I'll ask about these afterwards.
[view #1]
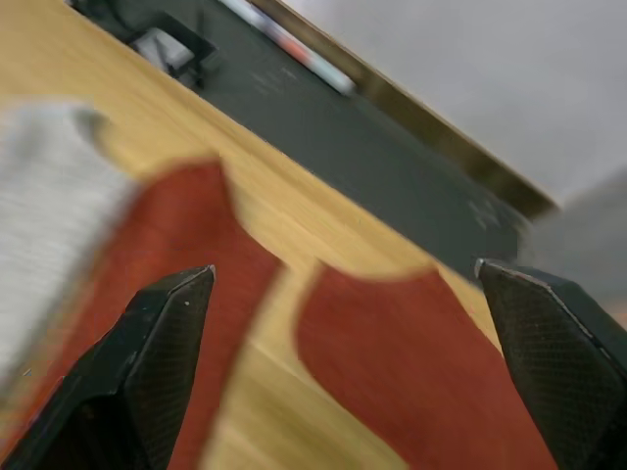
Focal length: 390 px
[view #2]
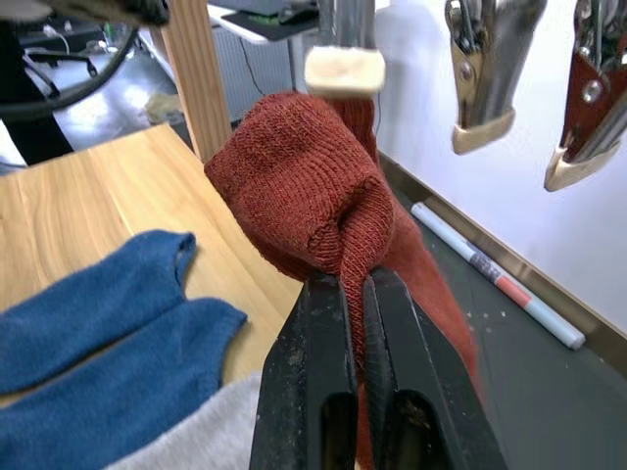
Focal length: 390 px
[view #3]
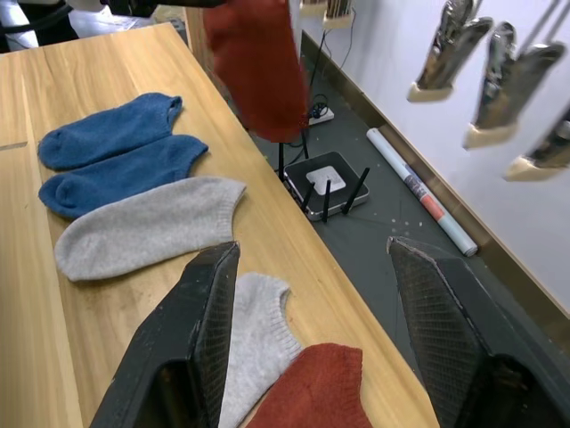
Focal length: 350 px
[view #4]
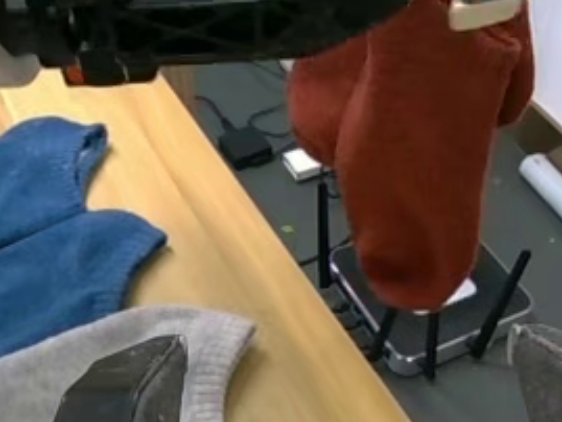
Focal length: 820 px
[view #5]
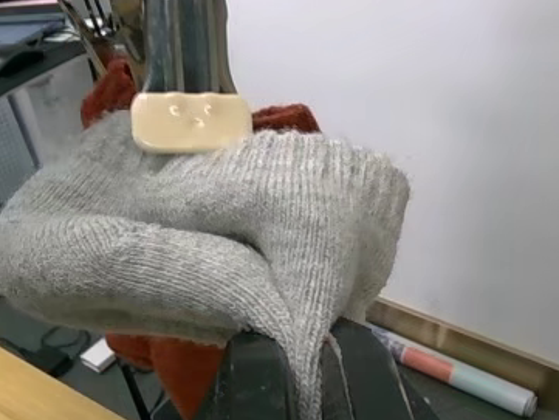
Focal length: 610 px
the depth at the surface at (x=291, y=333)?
84 millimeters.
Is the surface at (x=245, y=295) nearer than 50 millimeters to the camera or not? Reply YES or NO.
NO.
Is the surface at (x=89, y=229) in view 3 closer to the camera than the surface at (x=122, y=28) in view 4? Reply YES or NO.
NO.
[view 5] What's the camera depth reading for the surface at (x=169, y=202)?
102 millimeters.
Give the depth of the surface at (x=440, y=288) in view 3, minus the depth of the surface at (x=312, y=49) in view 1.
-1046 millimeters.
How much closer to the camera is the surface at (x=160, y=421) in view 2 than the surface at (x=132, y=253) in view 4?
198 millimeters.
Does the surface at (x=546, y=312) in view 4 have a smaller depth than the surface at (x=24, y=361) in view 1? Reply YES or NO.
NO.
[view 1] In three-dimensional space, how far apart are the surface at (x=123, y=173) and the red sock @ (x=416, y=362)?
177 millimeters.
